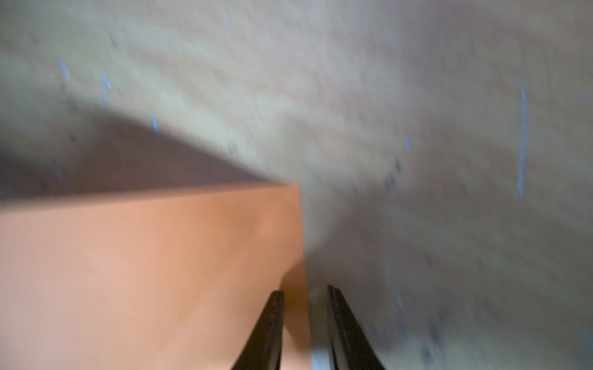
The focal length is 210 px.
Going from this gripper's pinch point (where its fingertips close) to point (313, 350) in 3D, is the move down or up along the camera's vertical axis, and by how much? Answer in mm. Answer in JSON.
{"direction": "down", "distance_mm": 21}

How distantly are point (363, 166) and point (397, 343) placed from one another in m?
0.08

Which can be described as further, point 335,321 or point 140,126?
point 140,126

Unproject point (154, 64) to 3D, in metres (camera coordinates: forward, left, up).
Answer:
(0.104, 0.073, 0.055)

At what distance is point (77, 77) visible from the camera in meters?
0.10

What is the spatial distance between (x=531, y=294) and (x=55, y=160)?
0.24m

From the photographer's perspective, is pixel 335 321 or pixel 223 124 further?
pixel 223 124

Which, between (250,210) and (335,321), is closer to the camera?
(335,321)

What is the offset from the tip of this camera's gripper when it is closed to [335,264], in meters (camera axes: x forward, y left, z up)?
(0.004, -0.016, 0.014)

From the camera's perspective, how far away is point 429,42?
0.11m

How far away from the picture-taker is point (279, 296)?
88mm

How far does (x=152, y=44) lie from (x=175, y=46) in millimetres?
11

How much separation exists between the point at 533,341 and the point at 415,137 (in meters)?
0.11

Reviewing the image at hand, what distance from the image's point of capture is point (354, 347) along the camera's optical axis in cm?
6.2

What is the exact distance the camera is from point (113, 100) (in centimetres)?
10.2

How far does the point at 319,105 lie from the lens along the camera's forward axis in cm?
10.4

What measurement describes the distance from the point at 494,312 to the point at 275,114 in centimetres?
13.9

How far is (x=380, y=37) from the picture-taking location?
0.11 m

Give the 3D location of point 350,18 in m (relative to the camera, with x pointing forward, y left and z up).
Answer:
(0.108, -0.026, 0.081)

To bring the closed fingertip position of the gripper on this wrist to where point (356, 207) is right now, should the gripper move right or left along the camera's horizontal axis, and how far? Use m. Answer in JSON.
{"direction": "right", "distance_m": 0.027}

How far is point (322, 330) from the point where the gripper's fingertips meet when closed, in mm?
16

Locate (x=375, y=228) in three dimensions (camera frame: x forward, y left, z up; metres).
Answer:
(0.101, -0.037, -0.020)

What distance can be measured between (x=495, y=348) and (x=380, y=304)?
0.189 feet

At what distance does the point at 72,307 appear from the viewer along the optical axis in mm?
91

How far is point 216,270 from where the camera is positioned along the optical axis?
95 mm
